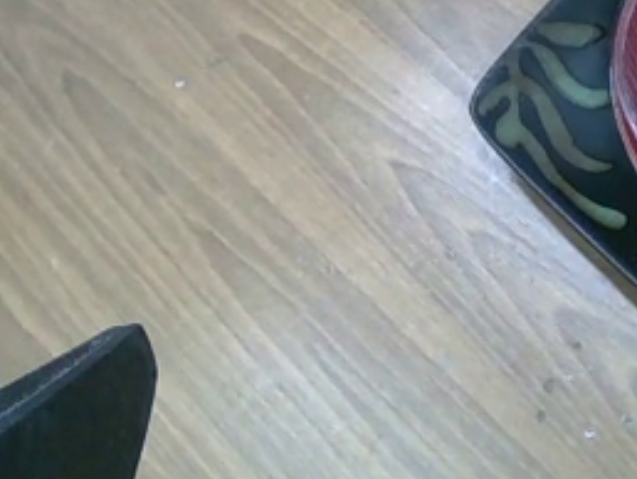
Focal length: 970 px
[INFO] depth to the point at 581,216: 32 centimetres.
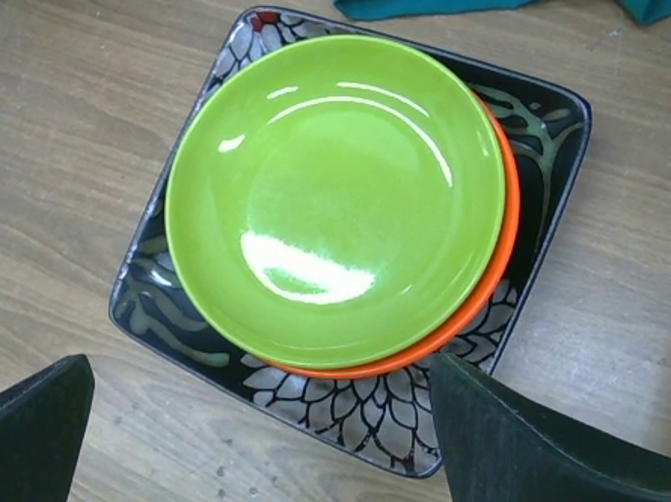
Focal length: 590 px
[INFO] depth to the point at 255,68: 28 centimetres.
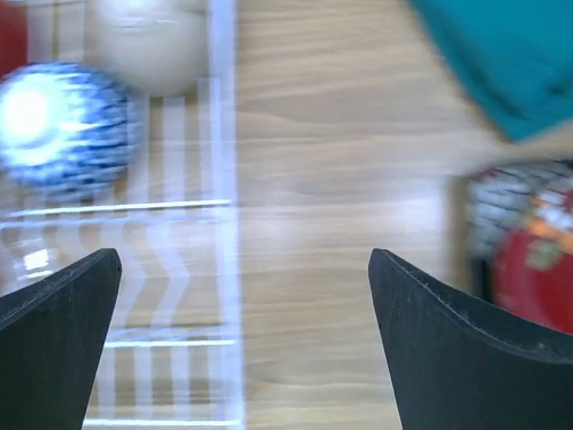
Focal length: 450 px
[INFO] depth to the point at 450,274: 37 centimetres.
